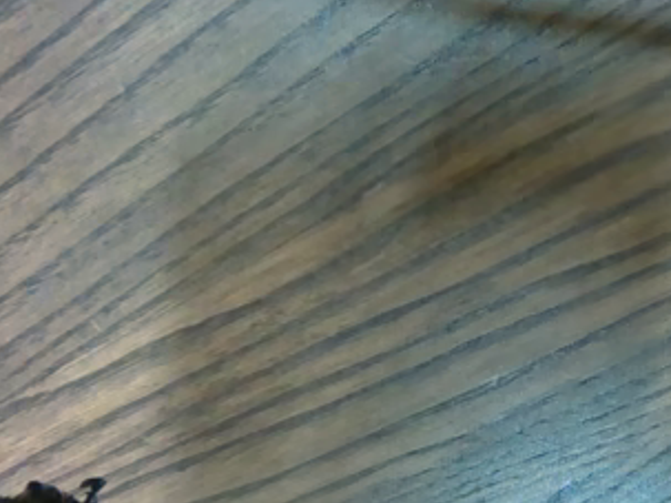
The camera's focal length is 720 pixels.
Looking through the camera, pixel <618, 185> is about 13.0 centimetres away.
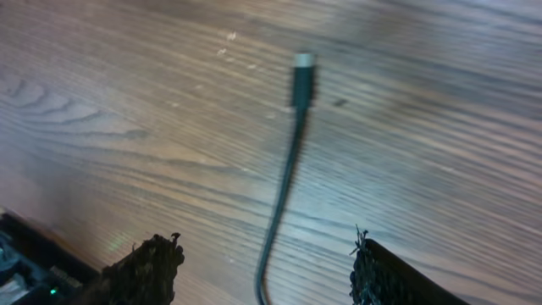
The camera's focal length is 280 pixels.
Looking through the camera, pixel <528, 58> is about 10.6 centimetres away.
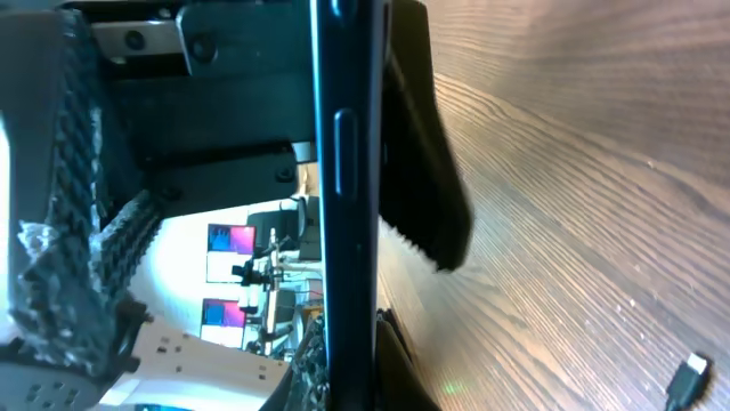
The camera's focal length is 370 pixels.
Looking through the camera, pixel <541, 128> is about 32.6 centimetres away.
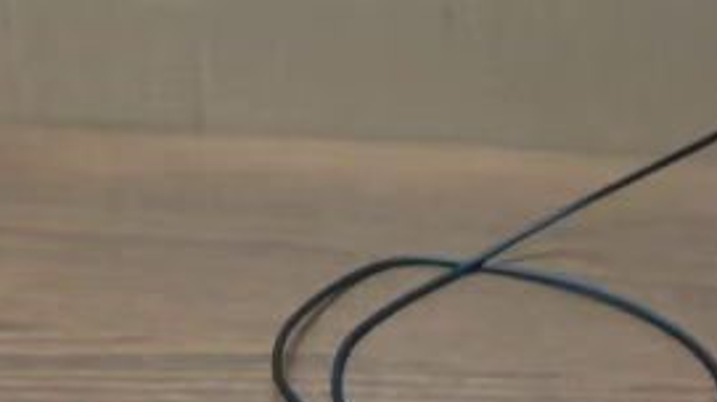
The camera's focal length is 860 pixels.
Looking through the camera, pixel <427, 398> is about 38.8 centimetres away.
